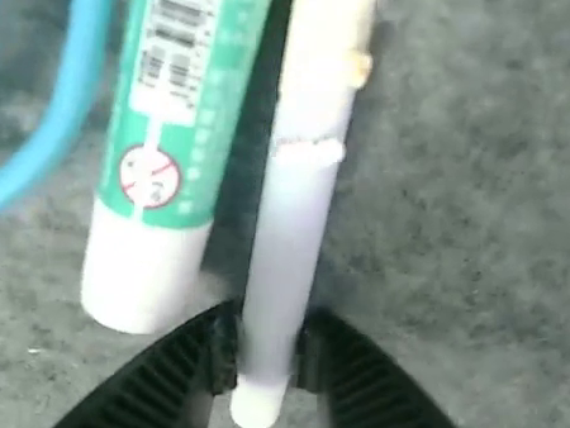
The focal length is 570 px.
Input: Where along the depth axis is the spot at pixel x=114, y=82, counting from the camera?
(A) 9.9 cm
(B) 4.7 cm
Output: A
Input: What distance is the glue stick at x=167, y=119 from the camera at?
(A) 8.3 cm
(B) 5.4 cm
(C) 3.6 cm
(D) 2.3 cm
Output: A
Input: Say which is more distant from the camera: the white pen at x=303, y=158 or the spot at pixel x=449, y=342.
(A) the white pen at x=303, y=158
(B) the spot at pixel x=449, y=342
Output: B
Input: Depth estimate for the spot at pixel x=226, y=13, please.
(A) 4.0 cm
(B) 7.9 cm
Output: B
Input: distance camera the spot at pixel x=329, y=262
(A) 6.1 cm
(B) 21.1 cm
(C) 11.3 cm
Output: C
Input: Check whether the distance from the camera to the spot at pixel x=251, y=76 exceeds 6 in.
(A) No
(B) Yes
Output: A
